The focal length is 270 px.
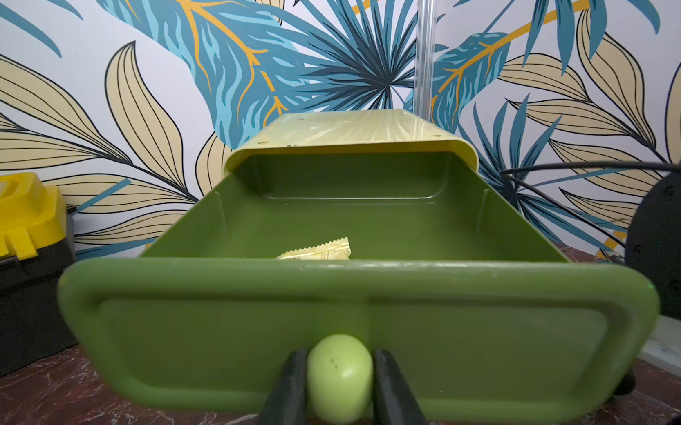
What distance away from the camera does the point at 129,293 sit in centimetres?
8.9

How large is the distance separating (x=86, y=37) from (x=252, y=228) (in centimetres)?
41.5

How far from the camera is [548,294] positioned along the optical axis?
82 mm

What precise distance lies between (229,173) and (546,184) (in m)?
0.61

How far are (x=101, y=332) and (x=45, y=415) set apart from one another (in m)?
0.30

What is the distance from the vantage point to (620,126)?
44.7 centimetres

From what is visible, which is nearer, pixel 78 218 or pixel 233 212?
pixel 233 212

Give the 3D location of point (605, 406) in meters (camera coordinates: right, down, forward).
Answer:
(0.244, 0.166, 0.257)

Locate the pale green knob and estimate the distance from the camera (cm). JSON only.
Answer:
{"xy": [339, 382], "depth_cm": 8.1}

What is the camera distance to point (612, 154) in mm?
464

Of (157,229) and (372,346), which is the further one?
(157,229)

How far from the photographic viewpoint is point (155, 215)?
1.629ft

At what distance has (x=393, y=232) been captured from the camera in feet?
0.73

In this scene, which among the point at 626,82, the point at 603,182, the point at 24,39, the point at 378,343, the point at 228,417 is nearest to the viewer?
the point at 378,343

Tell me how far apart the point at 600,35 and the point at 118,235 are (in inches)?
33.89

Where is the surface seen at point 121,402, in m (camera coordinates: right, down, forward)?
(-0.219, 0.178, 0.277)

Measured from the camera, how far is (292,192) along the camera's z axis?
0.27 metres

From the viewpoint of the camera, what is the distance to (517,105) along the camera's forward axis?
566mm
